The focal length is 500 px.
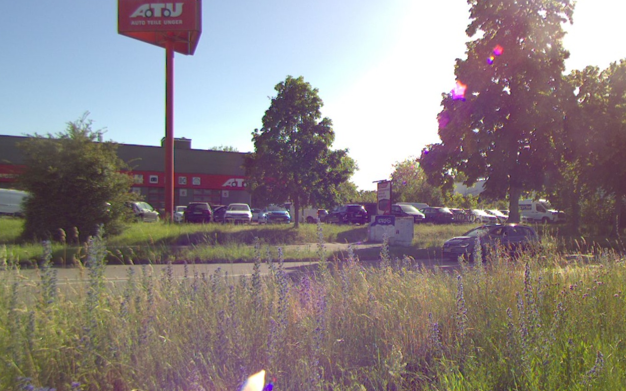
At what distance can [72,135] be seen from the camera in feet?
89.1

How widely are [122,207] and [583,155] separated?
29.2 metres

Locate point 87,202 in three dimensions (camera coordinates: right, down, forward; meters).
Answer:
(-11.17, 0.38, 26.65)

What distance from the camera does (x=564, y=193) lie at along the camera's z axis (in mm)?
35777

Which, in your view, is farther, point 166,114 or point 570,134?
point 166,114

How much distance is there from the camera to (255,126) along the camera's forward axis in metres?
31.7

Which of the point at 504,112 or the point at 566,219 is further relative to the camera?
the point at 566,219

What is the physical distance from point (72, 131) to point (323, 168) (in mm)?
13239

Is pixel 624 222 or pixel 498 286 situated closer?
pixel 498 286

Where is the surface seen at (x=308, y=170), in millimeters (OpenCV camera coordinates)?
(-187, -1399, 29307)

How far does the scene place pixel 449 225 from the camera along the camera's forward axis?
1342 inches

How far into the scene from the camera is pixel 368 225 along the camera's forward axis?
29.1 metres

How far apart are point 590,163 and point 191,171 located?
3960 cm

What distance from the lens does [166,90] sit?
34.2 meters

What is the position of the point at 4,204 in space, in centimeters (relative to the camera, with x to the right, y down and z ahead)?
(-2219, 66, 3945)

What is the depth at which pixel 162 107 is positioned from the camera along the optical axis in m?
34.0

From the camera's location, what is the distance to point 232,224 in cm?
3068

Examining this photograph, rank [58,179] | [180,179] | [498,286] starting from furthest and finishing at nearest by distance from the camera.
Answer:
[180,179], [58,179], [498,286]

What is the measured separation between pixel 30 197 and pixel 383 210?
65.5ft

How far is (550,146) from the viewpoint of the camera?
28436 millimetres

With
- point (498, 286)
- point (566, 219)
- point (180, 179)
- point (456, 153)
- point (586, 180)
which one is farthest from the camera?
point (180, 179)

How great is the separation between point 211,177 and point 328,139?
93.9ft

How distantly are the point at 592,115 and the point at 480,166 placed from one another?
32.0 feet
